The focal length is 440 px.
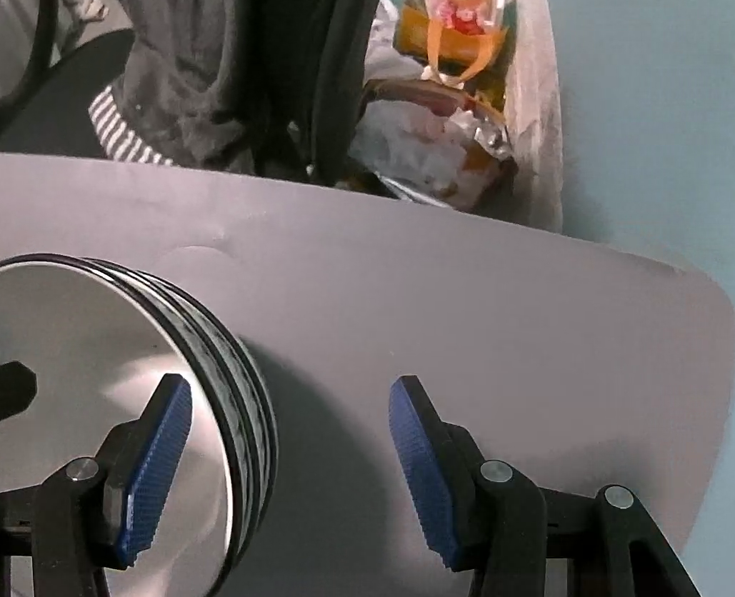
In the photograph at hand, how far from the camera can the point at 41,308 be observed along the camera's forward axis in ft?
0.372

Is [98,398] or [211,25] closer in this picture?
[98,398]

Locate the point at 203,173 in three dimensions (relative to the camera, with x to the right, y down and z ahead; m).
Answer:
(-0.071, -0.055, 0.179)

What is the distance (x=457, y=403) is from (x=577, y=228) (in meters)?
0.330

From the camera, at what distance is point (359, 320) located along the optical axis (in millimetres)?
178

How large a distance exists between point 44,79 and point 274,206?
0.481m

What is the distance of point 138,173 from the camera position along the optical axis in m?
0.178

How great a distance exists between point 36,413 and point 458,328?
0.169m

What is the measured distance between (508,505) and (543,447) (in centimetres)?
12.1

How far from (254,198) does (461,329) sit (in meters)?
0.102

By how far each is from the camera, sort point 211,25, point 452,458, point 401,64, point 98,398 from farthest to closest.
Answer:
point 401,64 > point 211,25 > point 98,398 > point 452,458

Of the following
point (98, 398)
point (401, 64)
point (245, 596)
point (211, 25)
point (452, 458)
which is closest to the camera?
point (452, 458)

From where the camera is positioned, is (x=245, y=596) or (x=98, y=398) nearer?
(x=98, y=398)

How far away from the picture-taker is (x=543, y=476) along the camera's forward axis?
0.176 meters

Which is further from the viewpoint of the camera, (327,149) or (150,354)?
(327,149)

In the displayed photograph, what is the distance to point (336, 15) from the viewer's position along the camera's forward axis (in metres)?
0.132

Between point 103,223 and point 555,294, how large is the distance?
0.676 feet

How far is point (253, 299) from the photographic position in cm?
17.7

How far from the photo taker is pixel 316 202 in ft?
0.592

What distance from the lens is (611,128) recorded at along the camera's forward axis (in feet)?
1.151

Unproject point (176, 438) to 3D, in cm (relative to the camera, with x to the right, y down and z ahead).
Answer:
(-4.5, 3.4, 9.5)

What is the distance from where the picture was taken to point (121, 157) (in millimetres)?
380

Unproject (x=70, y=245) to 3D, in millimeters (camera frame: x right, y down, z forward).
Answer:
(-140, -24, 175)
